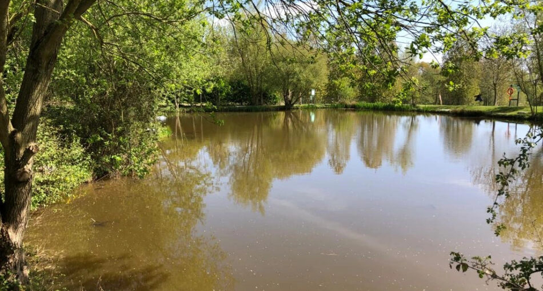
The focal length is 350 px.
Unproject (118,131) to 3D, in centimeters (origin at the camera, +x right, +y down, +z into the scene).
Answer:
(-357, -33, 819)

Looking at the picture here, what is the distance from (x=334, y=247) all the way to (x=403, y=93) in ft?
9.82

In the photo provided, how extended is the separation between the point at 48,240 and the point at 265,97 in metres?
36.5

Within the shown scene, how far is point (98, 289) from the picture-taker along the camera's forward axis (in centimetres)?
419

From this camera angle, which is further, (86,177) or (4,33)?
(86,177)

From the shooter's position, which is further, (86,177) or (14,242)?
(86,177)

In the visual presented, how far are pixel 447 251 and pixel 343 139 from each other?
37.2ft

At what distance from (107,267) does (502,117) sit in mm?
27566

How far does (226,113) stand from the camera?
103 ft

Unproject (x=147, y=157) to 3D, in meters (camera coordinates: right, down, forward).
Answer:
(-2.74, 0.27, 7.75)

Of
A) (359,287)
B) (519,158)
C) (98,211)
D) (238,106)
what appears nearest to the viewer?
(519,158)

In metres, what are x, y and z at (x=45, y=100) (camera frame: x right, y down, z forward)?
(-4.65, -0.92, 7.22)

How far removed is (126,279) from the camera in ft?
14.6

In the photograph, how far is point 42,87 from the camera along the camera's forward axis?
3086 mm

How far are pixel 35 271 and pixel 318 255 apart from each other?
356 cm

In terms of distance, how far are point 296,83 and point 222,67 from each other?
8.10 metres

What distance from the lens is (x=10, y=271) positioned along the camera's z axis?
3102 millimetres

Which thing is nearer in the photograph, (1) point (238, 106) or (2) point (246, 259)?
(2) point (246, 259)

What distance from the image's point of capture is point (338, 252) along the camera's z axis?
206 inches

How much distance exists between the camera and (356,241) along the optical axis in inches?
221

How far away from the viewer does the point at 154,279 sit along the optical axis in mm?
4488

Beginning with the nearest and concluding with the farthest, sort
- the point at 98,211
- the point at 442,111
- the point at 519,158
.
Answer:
the point at 519,158
the point at 98,211
the point at 442,111

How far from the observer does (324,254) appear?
16.9ft
